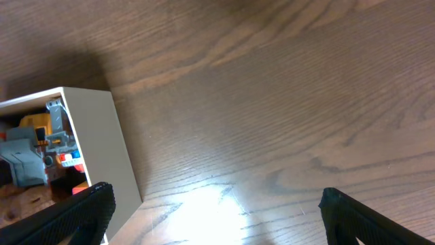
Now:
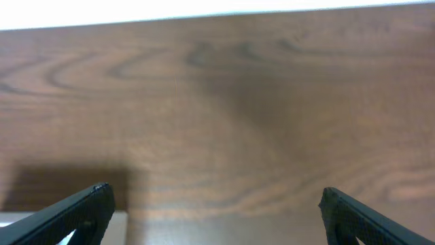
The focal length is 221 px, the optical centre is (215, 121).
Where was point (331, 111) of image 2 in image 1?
out of view
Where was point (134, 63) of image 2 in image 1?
out of view
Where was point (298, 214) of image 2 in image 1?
[267, 50]
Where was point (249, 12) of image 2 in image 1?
out of view
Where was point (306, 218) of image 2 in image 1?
[276, 51]
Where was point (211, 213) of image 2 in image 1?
[185, 71]
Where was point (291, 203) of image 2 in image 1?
[258, 41]
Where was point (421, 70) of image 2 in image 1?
out of view
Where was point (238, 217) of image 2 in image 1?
[210, 68]
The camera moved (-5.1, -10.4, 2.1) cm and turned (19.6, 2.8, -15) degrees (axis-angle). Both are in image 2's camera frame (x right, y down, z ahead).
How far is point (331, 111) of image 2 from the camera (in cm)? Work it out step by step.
Match in image 1: out of view, so can't triangulate
Depth by eye ≈ 36.1 cm
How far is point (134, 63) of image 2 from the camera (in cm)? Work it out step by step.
Match in image 1: out of view, so can't triangulate
Depth by eye ≈ 37.9 cm
